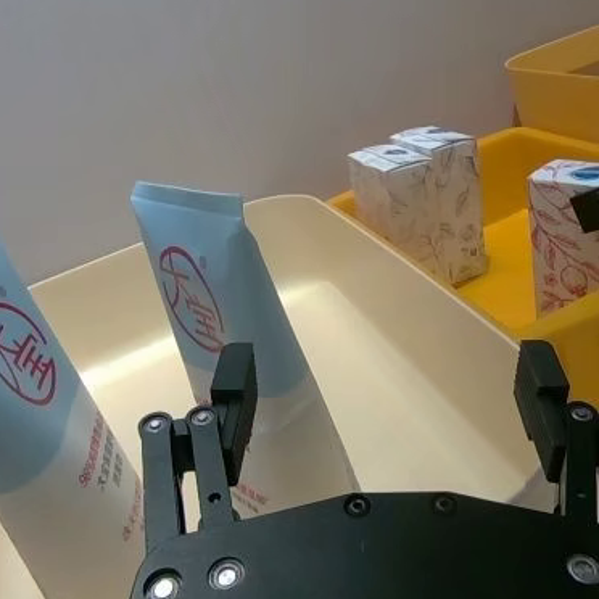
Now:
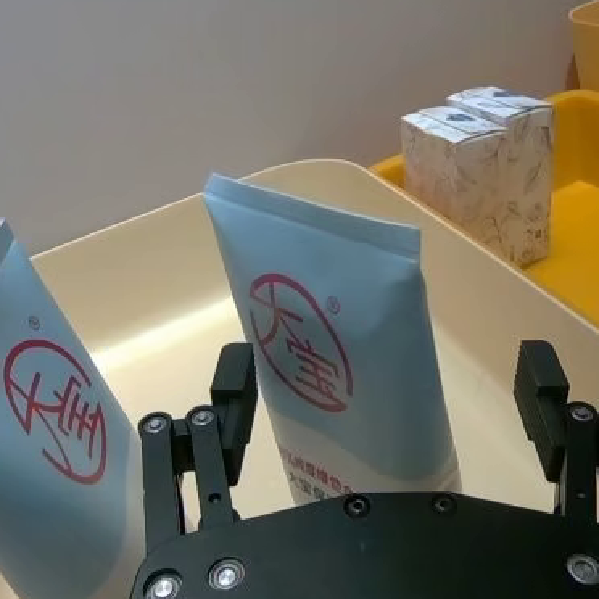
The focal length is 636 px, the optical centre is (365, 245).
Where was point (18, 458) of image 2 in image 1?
out of view
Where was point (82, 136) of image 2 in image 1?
[77, 179]
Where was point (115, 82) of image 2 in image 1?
[104, 133]
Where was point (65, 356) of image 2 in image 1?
[26, 319]
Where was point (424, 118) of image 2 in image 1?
[366, 154]
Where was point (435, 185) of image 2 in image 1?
[376, 211]
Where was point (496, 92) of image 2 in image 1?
[431, 130]
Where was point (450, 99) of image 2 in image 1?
[392, 137]
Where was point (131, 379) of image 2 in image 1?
[117, 390]
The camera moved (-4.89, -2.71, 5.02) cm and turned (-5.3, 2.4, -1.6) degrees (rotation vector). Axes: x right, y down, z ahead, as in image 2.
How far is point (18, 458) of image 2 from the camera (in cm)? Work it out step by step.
Same point in image 1: out of view, so can't triangulate
Depth by eye ~ 12.8 cm
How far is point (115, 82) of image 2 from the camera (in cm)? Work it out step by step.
Same point in image 1: (104, 133)
Lens distortion: small
With the camera's turn undone = (104, 133) rotated by (5.3, -2.4, 1.6) degrees = (70, 60)
Parallax in x = 70 - 115 = -45 px
Pixels from centre = 70 - 365 = -295 px
Depth = (focal length * move right - pixels from centre * move ahead) / parallax = (636 * (-4.89) - (-295) * 5.02) / (-45) = (-3110.04 - (-1480.9)) / (-45) = -1629.14 / (-45) = 36.2 cm
